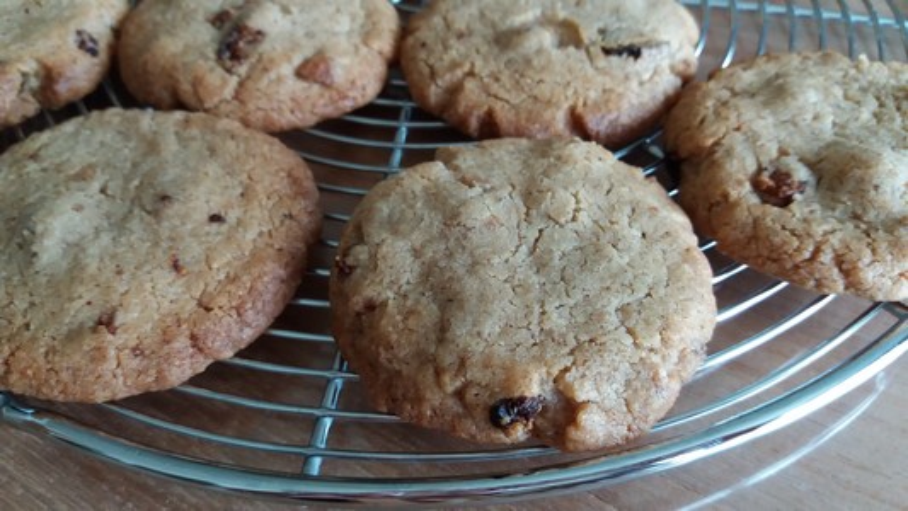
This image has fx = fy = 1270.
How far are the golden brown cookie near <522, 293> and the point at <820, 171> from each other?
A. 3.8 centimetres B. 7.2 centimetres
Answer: B.
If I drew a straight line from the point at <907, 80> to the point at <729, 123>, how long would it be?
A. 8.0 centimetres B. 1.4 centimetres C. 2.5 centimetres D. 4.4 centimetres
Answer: D.
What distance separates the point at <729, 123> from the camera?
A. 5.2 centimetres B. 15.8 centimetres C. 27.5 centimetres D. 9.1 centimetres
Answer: C.
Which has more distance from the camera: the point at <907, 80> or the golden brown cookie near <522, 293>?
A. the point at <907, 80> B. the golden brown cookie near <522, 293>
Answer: A.
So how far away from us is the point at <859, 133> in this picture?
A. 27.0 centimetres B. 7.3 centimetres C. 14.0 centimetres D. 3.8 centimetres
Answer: A.
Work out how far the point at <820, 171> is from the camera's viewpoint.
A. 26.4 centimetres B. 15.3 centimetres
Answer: A.
